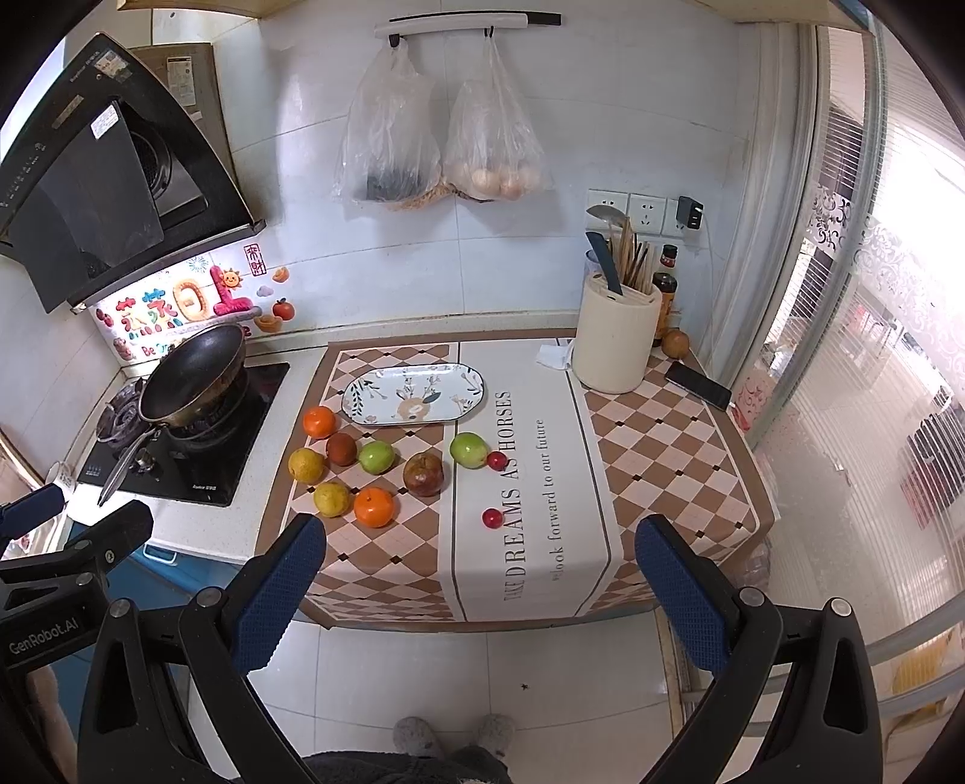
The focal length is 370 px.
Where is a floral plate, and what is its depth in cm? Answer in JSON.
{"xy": [407, 393], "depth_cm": 73.0}
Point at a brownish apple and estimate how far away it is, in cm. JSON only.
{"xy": [423, 477], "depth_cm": 54.7}
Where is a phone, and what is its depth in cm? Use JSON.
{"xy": [685, 377], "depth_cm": 72.7}
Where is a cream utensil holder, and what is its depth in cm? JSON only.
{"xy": [614, 327], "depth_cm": 61.0}
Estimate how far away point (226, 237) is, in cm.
55.8
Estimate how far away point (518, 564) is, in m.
0.490
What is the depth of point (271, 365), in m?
0.836
